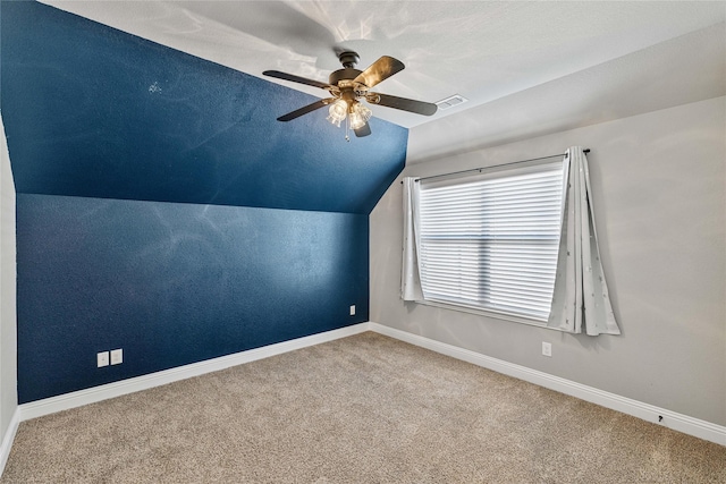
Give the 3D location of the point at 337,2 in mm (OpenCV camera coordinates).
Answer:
(-127, -1187, 1697)

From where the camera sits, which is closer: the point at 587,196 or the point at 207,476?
the point at 207,476

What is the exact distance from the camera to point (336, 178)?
3.77 meters

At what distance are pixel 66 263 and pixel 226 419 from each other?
171 cm

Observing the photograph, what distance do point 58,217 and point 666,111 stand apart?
14.7 ft

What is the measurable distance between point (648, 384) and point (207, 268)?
3741 millimetres

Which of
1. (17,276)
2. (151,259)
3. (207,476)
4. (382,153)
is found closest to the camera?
(207,476)

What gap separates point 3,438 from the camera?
203 cm

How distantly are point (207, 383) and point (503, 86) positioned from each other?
3505mm

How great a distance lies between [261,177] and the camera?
332 centimetres

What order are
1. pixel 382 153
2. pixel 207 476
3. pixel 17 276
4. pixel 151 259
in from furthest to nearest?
pixel 382 153
pixel 151 259
pixel 17 276
pixel 207 476

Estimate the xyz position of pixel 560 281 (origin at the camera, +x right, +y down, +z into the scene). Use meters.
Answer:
(1.65, 0.33, 2.85)

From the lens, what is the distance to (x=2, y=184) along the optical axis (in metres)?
2.08

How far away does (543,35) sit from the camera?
1978mm

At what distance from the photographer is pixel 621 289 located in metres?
2.56

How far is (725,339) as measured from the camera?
7.09 feet

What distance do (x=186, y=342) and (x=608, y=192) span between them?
3.82m

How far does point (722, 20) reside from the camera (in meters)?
1.80

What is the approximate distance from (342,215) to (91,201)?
2539 mm

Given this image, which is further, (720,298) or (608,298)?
(608,298)

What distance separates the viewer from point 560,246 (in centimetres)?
281

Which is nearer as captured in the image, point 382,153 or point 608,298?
point 608,298

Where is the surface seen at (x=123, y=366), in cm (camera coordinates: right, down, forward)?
(-201, 104, 286)
